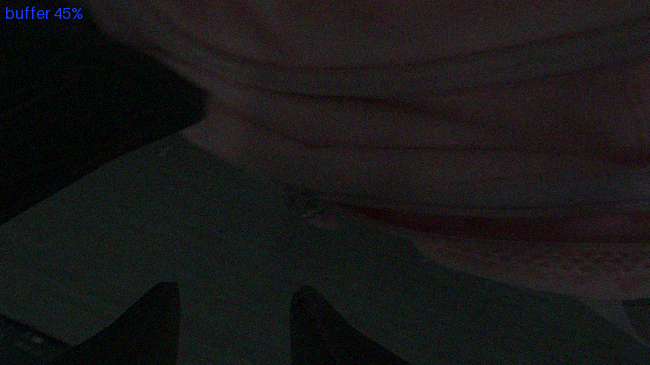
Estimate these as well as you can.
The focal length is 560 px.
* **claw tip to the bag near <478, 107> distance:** 79 mm
